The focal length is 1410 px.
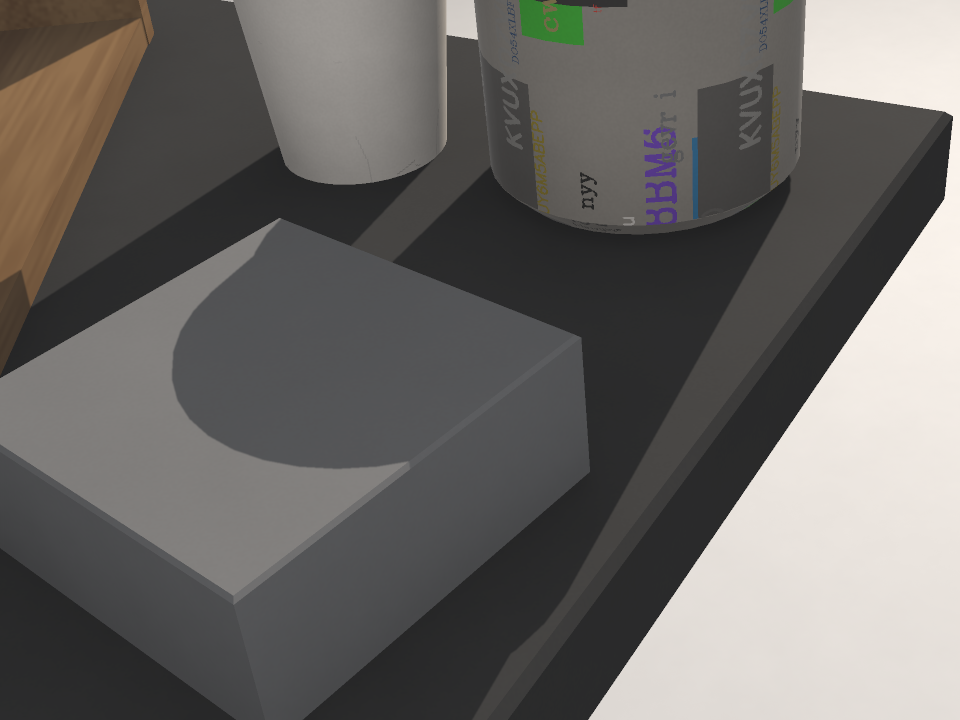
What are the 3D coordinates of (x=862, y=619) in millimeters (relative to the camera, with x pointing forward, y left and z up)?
(1400, -380, -258)

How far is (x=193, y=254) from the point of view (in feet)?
1.192

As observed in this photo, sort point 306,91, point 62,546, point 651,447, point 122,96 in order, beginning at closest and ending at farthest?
point 62,546 → point 651,447 → point 306,91 → point 122,96

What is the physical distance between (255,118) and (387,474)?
0.225 m

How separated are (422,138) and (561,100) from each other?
0.220 feet

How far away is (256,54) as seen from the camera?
374mm

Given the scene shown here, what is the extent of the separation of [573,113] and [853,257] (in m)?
0.076

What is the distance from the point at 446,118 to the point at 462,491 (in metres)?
0.180

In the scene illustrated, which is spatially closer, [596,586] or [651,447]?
[596,586]

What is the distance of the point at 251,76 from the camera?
1.493ft

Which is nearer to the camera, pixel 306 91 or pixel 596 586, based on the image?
pixel 596 586

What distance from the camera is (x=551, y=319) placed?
0.323 m

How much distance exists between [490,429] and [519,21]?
4.75 inches

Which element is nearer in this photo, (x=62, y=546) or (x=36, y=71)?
(x=62, y=546)

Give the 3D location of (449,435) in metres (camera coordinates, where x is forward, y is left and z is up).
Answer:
(0.237, 0.005, -0.013)

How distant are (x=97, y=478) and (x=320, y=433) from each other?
0.038 meters

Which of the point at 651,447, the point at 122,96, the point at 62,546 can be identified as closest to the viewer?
the point at 62,546

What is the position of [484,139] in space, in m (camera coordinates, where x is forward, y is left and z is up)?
(0.402, -0.001, 0.063)

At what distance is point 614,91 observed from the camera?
0.322 metres

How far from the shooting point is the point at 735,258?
33.7cm

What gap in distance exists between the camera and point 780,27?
0.327 m

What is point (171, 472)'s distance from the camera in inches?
9.27

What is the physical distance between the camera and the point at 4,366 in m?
0.329
